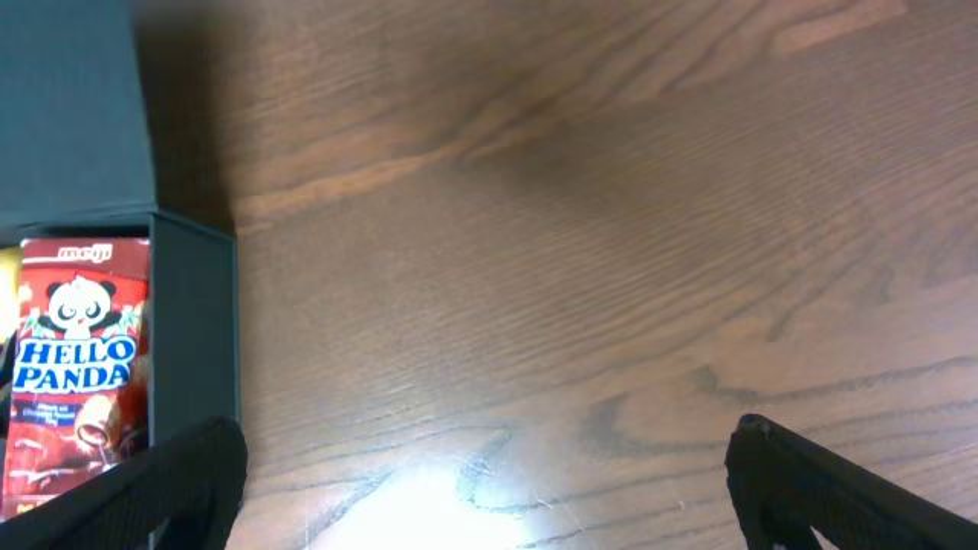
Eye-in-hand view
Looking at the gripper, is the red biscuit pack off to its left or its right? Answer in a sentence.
That's left.
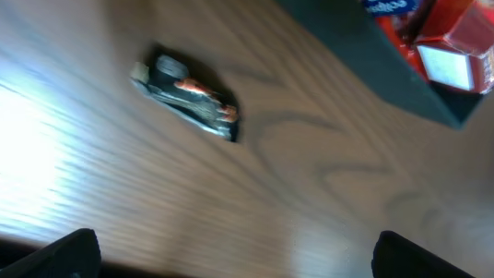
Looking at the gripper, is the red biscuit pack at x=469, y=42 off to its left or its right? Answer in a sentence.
That's right.
